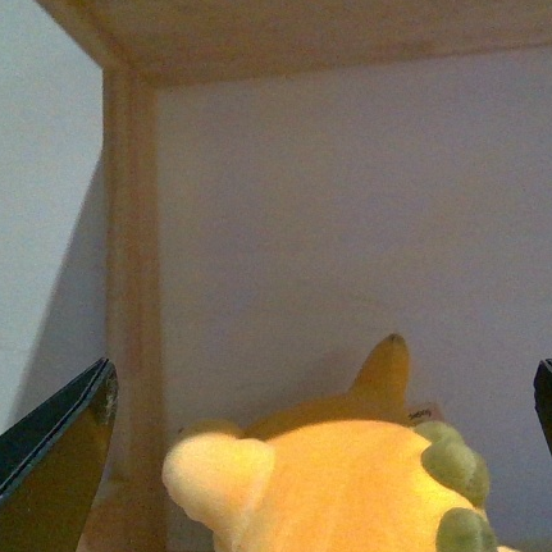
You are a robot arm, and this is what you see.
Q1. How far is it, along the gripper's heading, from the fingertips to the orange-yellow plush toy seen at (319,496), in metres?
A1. 0.052

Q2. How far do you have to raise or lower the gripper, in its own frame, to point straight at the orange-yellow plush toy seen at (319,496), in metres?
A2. down 0.110

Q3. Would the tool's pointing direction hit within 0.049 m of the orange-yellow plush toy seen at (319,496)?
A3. Nope

